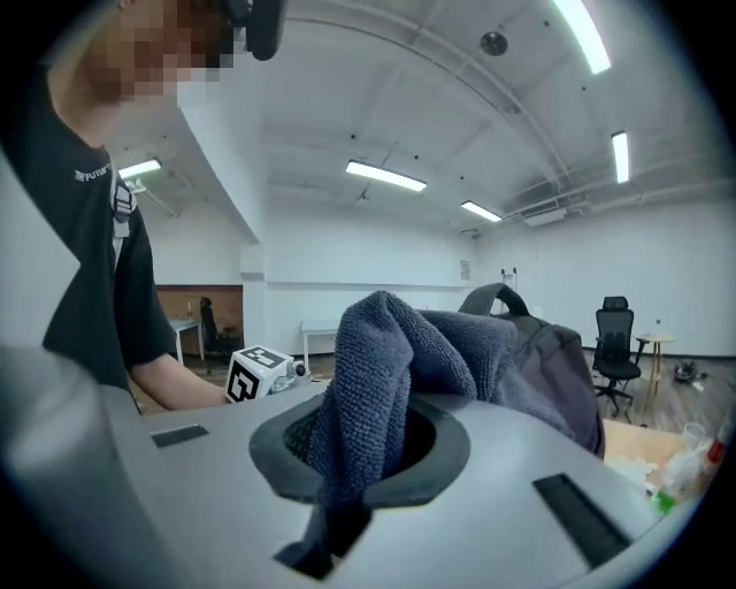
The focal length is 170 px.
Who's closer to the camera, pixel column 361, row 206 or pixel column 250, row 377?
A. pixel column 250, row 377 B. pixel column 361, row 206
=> A. pixel column 250, row 377
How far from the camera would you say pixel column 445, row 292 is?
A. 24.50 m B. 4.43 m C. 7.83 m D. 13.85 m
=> B. 4.43 m
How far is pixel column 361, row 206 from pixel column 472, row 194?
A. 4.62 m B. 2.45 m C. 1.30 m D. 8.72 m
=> B. 2.45 m
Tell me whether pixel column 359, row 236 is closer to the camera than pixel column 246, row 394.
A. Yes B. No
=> B. No
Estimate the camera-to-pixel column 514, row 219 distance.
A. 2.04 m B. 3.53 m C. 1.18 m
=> B. 3.53 m
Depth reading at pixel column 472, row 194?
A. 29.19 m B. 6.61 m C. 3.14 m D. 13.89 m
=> C. 3.14 m
